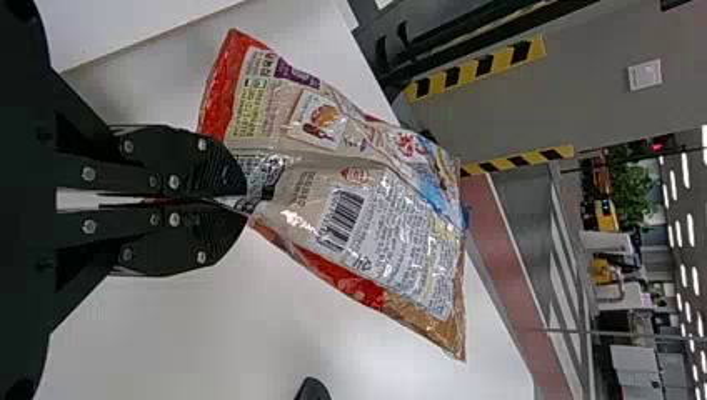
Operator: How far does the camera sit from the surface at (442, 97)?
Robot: 2179 mm
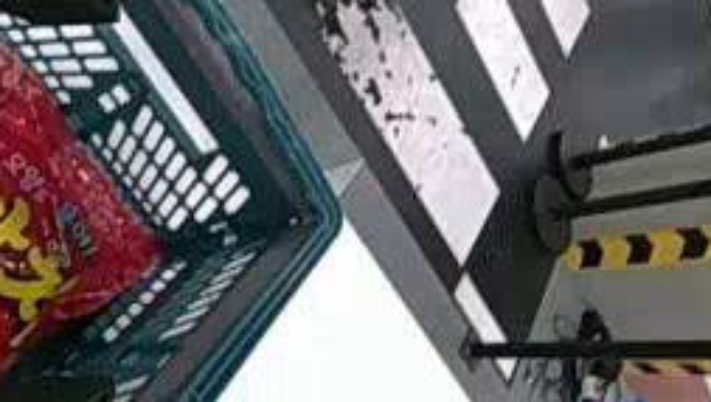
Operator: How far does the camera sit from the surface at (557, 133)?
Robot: 2695 mm
